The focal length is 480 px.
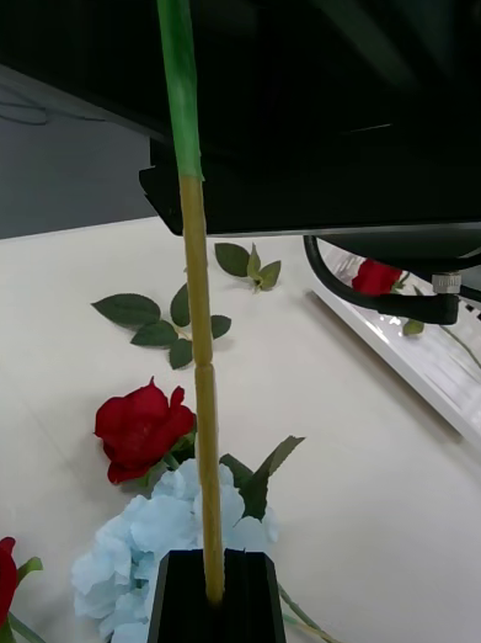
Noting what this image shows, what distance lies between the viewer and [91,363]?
473mm

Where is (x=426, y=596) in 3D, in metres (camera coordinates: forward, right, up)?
(0.464, 0.178, -0.264)

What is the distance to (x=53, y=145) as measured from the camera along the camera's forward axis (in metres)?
2.222

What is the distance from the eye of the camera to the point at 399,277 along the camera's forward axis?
80.7cm

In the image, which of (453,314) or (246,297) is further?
(246,297)

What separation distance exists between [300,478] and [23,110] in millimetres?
2475

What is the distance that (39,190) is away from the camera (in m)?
1.943

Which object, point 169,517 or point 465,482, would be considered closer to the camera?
point 169,517

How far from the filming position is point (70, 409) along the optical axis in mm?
426

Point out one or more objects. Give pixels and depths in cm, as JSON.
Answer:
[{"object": "red flower", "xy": [378, 276], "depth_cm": 78.4}]

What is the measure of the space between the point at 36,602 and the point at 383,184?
34.5cm

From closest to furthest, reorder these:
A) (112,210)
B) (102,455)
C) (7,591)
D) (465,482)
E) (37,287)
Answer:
(7,591) → (102,455) → (37,287) → (465,482) → (112,210)

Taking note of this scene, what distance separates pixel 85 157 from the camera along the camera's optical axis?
228.3cm

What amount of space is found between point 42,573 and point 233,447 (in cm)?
20.9

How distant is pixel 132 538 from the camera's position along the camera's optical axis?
0.304 metres

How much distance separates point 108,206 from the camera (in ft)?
6.826

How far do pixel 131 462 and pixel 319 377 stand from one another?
0.311m

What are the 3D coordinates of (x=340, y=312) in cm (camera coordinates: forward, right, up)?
(71.6, 14.6, 1.3)
